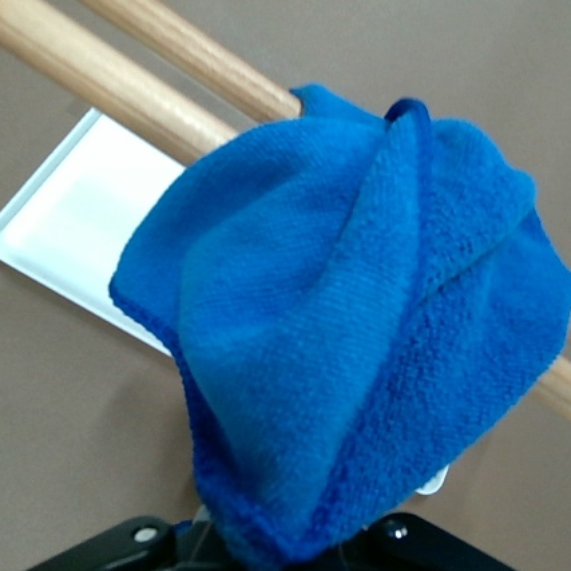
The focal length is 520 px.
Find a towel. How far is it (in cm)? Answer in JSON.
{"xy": [355, 340], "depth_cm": 10.4}
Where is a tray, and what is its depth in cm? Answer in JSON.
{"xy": [60, 227], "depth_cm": 23.9}
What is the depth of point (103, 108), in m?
0.125
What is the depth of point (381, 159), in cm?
11.5
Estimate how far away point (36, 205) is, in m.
0.238
